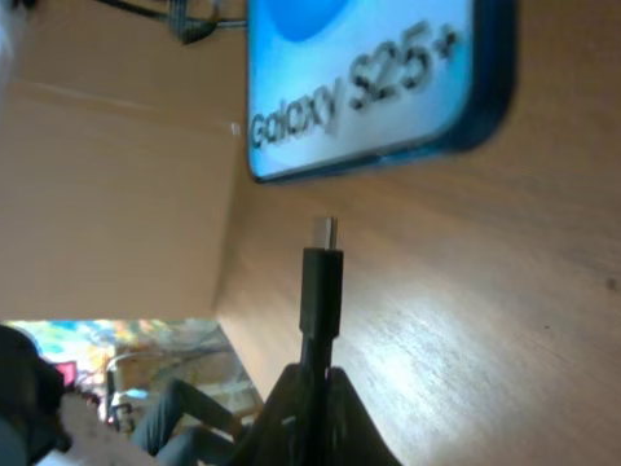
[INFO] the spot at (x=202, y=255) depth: 33.2 inches
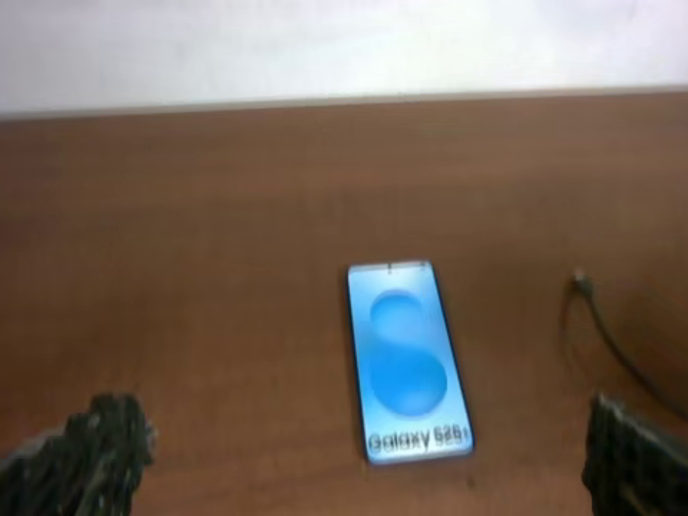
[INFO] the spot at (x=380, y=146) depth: 19.8 inches
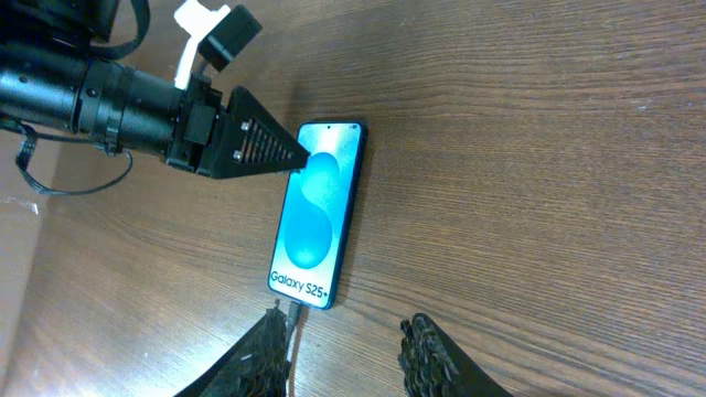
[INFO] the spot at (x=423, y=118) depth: 11.0 inches
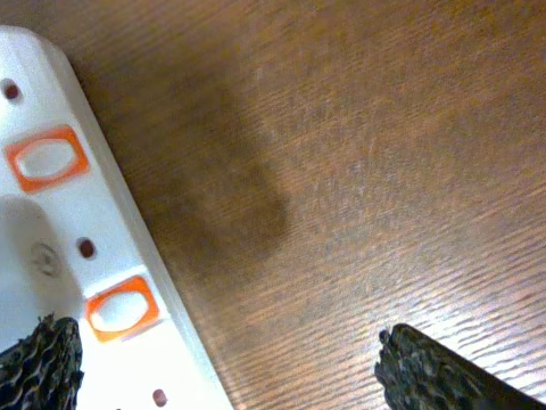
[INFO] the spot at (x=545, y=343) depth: 5.8 inches
